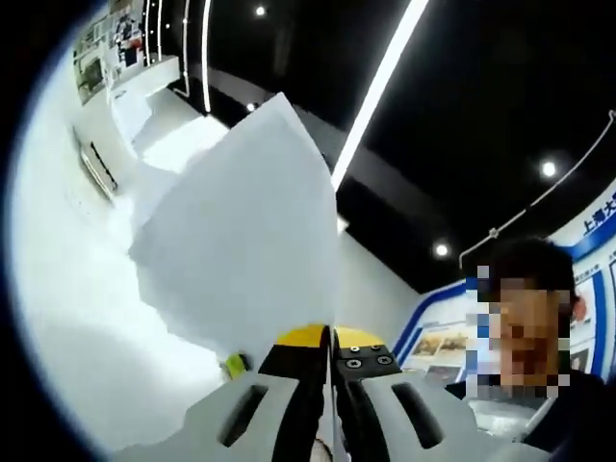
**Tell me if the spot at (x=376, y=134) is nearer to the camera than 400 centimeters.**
yes

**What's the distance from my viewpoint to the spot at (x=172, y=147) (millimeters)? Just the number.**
2998

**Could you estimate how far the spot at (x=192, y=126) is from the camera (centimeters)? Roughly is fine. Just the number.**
338

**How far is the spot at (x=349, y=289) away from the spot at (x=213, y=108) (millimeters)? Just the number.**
4577

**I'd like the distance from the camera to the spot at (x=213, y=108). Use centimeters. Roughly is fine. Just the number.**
341

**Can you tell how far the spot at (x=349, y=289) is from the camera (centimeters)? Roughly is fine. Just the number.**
256

